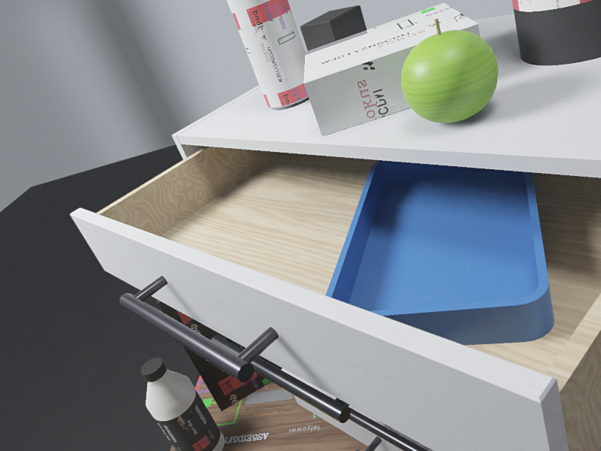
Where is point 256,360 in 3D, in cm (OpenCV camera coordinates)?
(-3.4, 10.5, 42.5)

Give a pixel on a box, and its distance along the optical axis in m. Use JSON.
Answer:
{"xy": [370, 68], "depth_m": 0.407}

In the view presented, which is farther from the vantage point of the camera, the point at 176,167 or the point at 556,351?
the point at 176,167

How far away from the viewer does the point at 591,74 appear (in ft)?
1.184

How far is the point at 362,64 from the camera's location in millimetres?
405

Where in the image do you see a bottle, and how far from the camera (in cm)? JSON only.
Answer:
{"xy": [179, 410], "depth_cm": 70.2}

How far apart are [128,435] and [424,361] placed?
221.1 centimetres

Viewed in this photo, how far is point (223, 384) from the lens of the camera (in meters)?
0.810

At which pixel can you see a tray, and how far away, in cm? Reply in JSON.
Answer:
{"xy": [448, 253], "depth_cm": 37.8}

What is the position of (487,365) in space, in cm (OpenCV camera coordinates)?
(6.9, 5.2, 20.1)

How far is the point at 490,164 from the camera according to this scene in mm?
318

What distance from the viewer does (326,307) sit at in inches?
10.40

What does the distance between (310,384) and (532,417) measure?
529 mm

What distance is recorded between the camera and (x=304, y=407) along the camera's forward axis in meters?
0.759

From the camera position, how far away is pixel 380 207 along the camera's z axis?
18.33 inches

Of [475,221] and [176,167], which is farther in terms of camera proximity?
[176,167]

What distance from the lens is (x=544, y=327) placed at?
29.0 centimetres

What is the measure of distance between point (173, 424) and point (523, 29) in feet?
1.972

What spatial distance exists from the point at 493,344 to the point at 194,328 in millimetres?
533

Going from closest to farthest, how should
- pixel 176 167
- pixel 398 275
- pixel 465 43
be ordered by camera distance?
pixel 465 43 → pixel 398 275 → pixel 176 167
